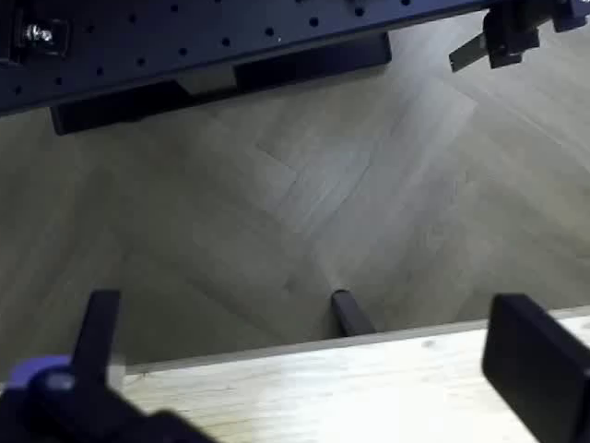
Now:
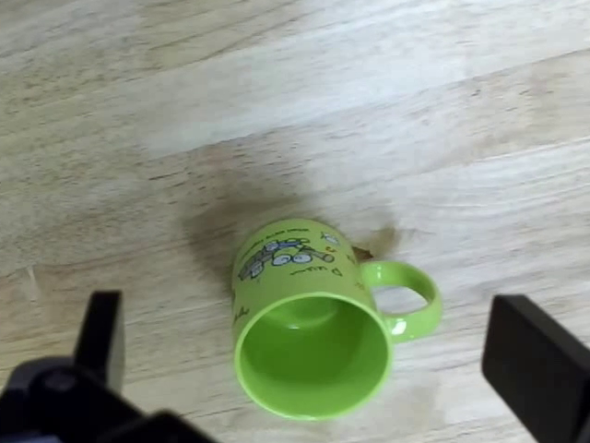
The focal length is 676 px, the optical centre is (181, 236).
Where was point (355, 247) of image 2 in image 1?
out of view
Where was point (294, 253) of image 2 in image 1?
out of view
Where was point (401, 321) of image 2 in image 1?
out of view
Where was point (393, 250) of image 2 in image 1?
out of view
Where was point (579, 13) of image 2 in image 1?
out of view
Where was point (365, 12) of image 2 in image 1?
out of view
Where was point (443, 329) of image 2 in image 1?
out of view
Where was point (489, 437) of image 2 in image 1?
out of view
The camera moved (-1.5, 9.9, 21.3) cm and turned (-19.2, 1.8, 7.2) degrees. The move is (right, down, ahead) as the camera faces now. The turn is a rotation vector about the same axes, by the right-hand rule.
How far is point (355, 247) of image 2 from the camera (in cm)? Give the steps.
Same point in image 1: out of view, so can't triangulate
Depth ≈ 43.9 cm
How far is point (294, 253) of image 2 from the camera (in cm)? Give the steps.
Same point in image 1: out of view, so can't triangulate
Depth ≈ 38.9 cm
